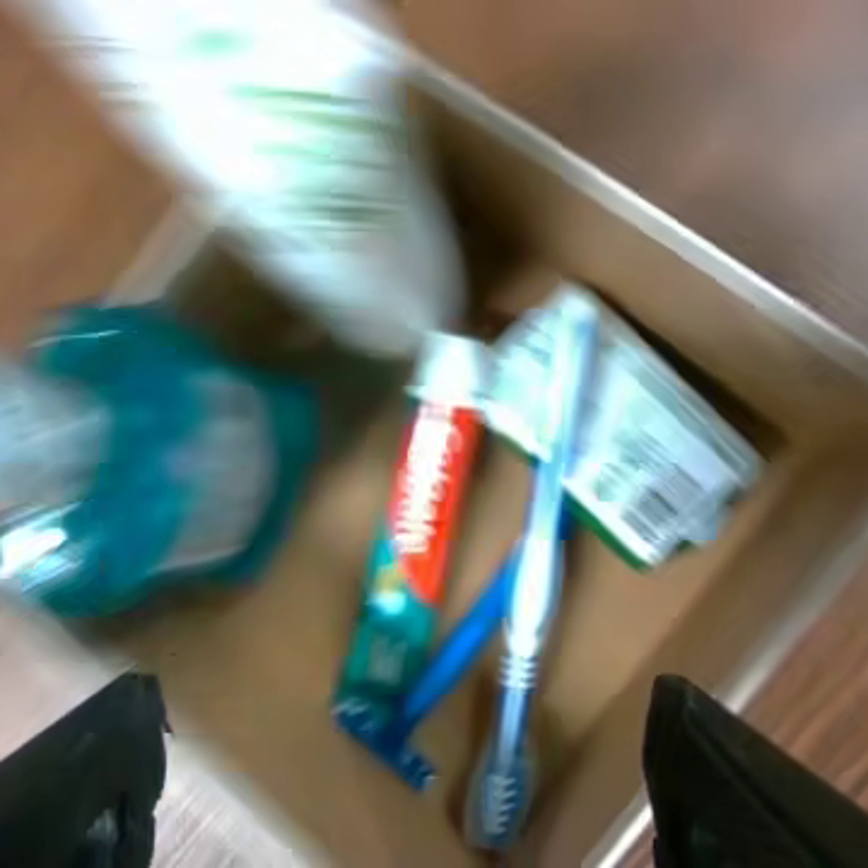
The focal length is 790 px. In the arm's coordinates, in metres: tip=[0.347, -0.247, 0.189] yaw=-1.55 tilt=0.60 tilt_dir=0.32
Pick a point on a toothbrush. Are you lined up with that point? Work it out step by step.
Toothbrush: pixel (534, 555)
Where the gripper would land if lowered vertically: (508, 595)
Error right in the picture ≈ 0.009 m
Error up in the picture ≈ 0.014 m
Picture right, in the arm's axes = (cos(yaw), sin(yaw)) = (cos(-1.55), sin(-1.55)) = (0.021, -1.000)
Picture up, in the arm's axes = (-sin(yaw), cos(yaw)) = (1.000, 0.021)
Move = error right × picture right + error up × picture up = 0.009 × (0.021, -1.000) + 0.014 × (1.000, 0.021) = (0.014, -0.009) m
Target = tip + move = (0.347, -0.247) + (0.014, -0.009) = (0.361, -0.256) m
Length of the move = √(0.014² + (-0.009)²) = 0.017 m
Lined up (within 0.02 m)? 0.017 < 0.02, so yes
